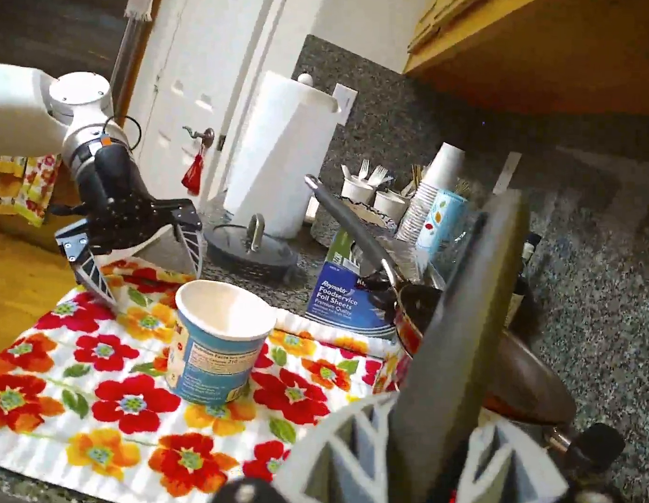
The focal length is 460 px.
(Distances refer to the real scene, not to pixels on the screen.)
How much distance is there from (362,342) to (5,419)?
39.1 cm

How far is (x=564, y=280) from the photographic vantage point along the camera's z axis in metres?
0.670

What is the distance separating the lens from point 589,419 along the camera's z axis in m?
0.507

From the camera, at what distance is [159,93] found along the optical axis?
6.649 feet

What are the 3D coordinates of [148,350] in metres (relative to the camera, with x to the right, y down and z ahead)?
(-0.173, 0.095, 0.457)

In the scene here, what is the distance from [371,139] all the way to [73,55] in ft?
5.305

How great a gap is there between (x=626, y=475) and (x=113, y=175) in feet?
2.089

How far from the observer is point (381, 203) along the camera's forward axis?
4.351ft

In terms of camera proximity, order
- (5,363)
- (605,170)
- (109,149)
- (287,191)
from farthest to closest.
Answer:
(287,191) → (605,170) → (109,149) → (5,363)

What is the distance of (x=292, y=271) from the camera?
2.610 ft

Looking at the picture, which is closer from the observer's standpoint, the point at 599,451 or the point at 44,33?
the point at 599,451

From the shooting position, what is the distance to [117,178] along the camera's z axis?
49.4cm

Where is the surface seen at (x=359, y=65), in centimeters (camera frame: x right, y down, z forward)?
(9.8, -58.5, 142.7)

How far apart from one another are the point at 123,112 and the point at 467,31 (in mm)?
1954

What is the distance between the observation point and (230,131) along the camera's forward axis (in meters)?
1.666

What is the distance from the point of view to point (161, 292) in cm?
57.0

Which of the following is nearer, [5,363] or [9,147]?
[5,363]

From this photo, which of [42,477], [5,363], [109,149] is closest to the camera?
[42,477]

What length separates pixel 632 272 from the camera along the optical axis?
51.8cm

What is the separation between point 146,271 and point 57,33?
2.187 meters

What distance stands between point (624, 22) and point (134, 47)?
2249 millimetres

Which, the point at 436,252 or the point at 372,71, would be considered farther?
the point at 372,71

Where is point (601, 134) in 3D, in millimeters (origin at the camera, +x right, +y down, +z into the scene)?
(467, -209, 706)
